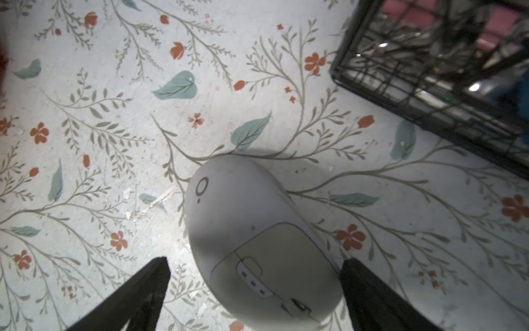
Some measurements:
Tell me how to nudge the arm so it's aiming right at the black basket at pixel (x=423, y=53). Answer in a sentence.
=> For the TCP to aim directly at the black basket at pixel (x=423, y=53), the required in-plane correction is 8.0 centimeters right and 9.2 centimeters up.
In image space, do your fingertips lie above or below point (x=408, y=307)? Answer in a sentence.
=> The fingertips appear above point (x=408, y=307) in the frame.
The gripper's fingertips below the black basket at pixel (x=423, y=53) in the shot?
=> Yes.
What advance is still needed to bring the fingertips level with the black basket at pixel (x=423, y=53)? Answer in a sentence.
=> Ignoring sideways offset, the black basket at pixel (x=423, y=53) is ahead of the fingertips along the gripper's pointing direction by 4.1 centimeters.
